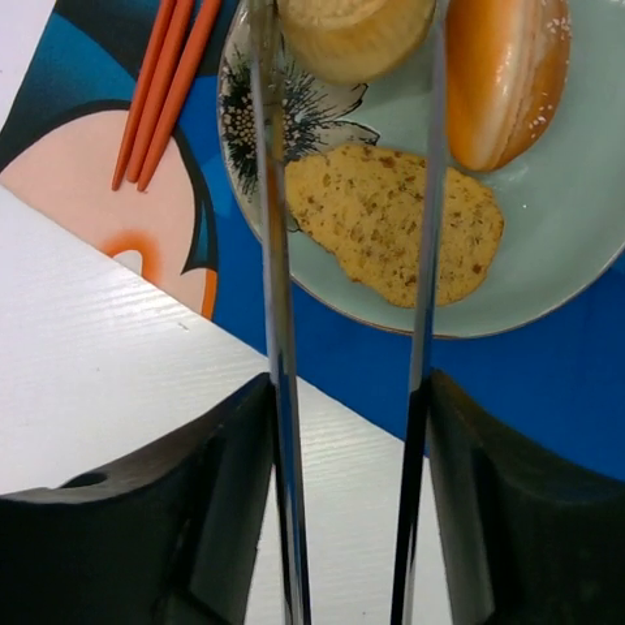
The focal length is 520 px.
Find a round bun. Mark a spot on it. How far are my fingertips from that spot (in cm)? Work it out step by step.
Where the fingertips would meet: at (351, 382), depth ≈ 14.9 cm
Round bun: at (507, 46), depth ≈ 18.9 cm
Forward = object depth − fingertip depth = 18.9 − 14.9 = 4.0 cm
Right of the fingertips ≈ 5.6 cm
Down from the fingertips ≈ -11.9 cm
Total distance = √(forward² + right² + down²) = √(4.0² + 5.6² + (-11.9)²) = 13.7 cm
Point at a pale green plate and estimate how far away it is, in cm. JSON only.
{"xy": [580, 194], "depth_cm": 22.8}
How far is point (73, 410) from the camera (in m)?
0.29
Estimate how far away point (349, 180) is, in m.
0.22
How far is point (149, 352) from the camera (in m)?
0.28
